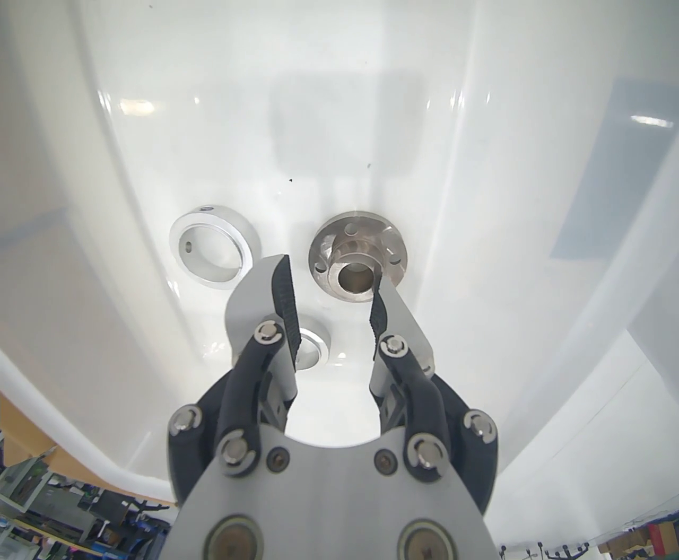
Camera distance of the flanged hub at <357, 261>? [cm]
~13.4 cm

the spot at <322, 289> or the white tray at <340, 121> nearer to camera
The white tray at <340, 121>

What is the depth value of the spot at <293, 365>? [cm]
~10.4 cm

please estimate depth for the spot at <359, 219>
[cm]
~13.4 cm

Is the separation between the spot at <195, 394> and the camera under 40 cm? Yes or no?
Yes

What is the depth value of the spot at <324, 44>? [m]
~0.100 m

